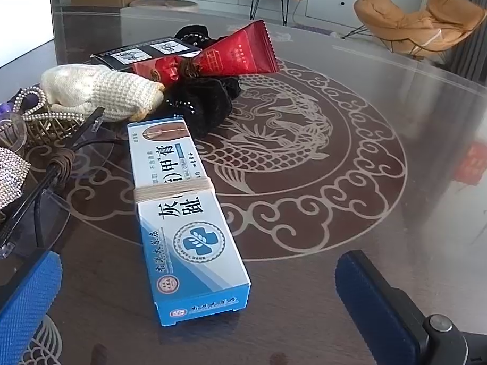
What's the blue-and-white box's width?
[A] 0.022m [B] 0.012m [C] 0.078m [D] 0.042m
D

what depth is the blue-and-white box at
[A] 0.089m [B] 0.163m [C] 0.026m [D] 0.048m
B

